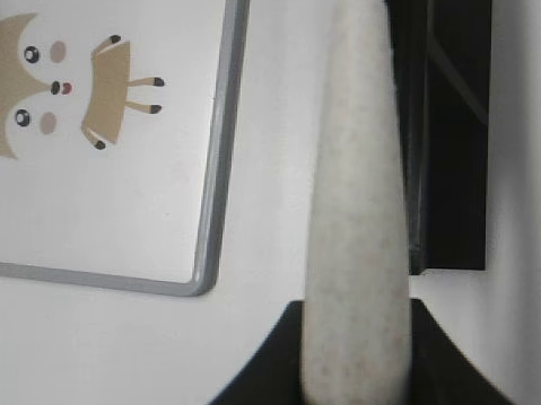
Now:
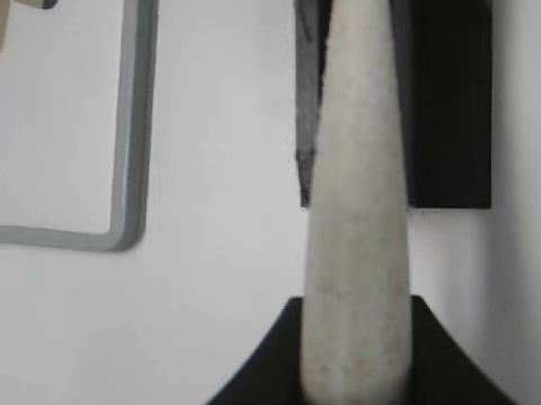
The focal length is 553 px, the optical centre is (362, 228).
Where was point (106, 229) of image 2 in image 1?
[188, 279]
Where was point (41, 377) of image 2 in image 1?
[128, 396]
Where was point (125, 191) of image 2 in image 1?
[205, 251]
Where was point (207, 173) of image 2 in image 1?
[267, 238]
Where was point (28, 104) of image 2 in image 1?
[134, 183]
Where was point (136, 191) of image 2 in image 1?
[212, 251]
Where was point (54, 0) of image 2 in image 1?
[159, 107]
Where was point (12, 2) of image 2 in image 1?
[126, 108]
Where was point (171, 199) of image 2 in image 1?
[238, 257]
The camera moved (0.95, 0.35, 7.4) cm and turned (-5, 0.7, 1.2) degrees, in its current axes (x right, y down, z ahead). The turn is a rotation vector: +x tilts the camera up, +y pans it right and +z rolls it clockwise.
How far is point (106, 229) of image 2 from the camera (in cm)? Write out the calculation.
Same point in image 1: (188, 279)
Lens distortion: small
Without the rotation = (188, 279) rotated by (5, -0.7, -1.2) degrees = (182, 234)
Disparity in x = 182 - 106 = 76 px
Pixels from centre = 182 - 362 = -180 px
Depth = (focal length · move right - pixels from centre · move ahead) / disparity = (553 · 0.95 - (-180) · 7.4) / 76 = (525.35 - (-1332)) / 76 = 1857.35 / 76 = 24.4 cm
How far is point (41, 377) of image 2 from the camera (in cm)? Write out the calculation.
Same point in image 1: (128, 396)
Lens distortion: small
Without the rotation = (128, 396) rotated by (5, -0.7, -1.2) degrees = (128, 350)
Disparity in x = 128 - 41 = 87 px
Pixels from centre = 128 - 362 = -234 px
Depth = (focal length · move right - pixels from centre · move ahead) / disparity = (553 · 0.95 - (-234) · 7.4) / 87 = (525.35 - (-1731.6)) / 87 = 2256.95 / 87 = 25.9 cm
